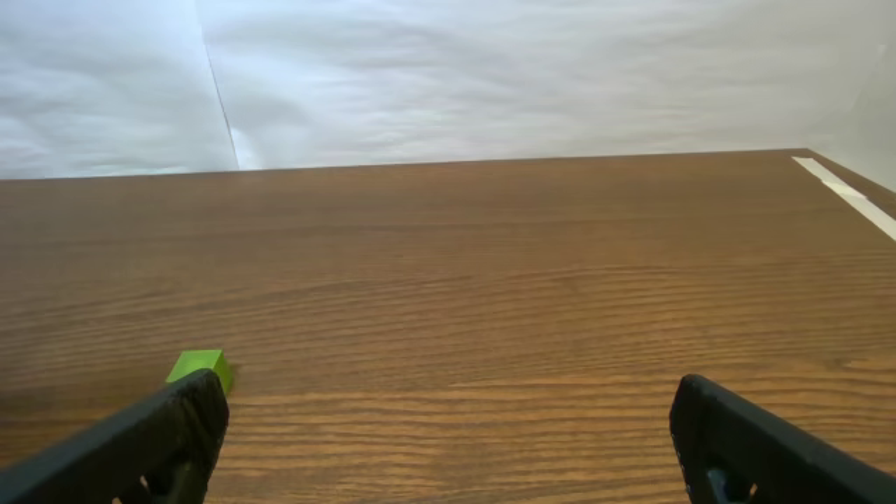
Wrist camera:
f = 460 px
How far is the green cube from me, looking through this camera? Give it in inches. Just the number. -> 12.0
Should the end effector go left or right so it's aligned with the green cube? -> left
